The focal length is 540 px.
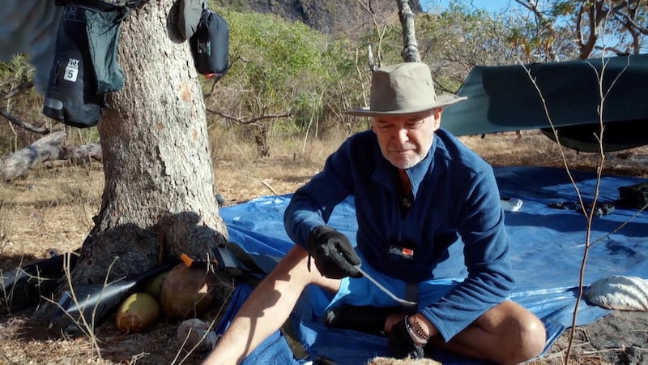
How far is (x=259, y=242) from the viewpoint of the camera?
3.46 meters

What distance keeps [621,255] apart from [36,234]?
398 centimetres

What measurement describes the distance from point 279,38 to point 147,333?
7190 millimetres

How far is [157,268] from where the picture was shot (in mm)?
2713

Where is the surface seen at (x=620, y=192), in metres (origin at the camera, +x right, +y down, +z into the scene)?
(2.49, 0.09, 4.50)

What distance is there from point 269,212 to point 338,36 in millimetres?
13659

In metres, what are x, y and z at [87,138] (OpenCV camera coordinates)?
(-3.01, -0.56, 6.79)

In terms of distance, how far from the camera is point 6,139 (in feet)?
21.9

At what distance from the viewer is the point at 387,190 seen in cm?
207

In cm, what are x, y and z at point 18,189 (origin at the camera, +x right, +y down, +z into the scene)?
(-304, 7, 531)

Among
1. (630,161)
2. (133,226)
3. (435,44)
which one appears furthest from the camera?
(435,44)

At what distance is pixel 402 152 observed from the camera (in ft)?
6.33

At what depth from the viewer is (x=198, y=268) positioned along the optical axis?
2566 millimetres

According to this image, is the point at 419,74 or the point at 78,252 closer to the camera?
the point at 419,74

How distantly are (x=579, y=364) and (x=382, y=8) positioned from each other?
13.9 metres

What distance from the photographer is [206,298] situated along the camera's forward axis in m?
2.53

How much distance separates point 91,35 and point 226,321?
1386 millimetres

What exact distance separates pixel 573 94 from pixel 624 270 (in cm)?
253

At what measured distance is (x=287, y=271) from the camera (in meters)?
1.99

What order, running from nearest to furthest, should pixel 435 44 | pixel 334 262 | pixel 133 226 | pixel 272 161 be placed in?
pixel 334 262 < pixel 133 226 < pixel 272 161 < pixel 435 44

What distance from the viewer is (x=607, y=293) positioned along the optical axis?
2498 millimetres

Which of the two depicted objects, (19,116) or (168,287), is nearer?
(168,287)

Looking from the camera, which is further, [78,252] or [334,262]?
[78,252]
